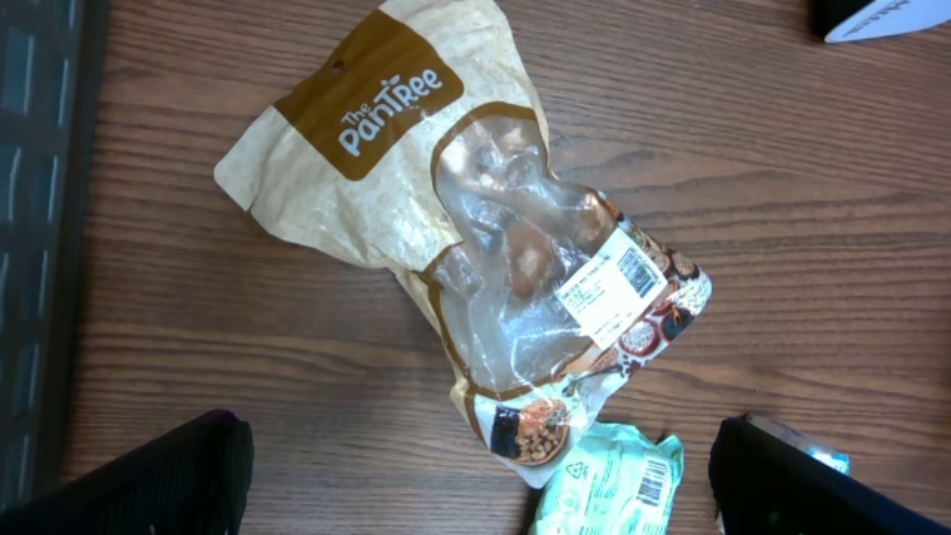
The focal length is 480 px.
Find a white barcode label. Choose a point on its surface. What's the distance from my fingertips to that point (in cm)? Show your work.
Where the fingertips would meet: at (472, 439), depth ~ 9.5 cm
White barcode label: at (609, 292), depth ~ 23.2 cm
Forward = object depth - fingertip depth = 23.2 - 9.5 = 13.7 cm
Right of the fingertips ~ 6.5 cm
Down from the fingertips ~ -2.2 cm
Distance = sqrt(forward**2 + right**2 + down**2) = sqrt(13.7**2 + 6.5**2 + (-2.2)**2) = 15.3 cm
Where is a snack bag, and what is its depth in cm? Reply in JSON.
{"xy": [384, 170], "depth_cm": 19.9}
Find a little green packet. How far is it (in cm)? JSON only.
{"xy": [615, 480], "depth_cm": 25.8}
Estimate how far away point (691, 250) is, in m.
0.280
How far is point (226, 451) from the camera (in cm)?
9.0
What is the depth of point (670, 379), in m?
0.284
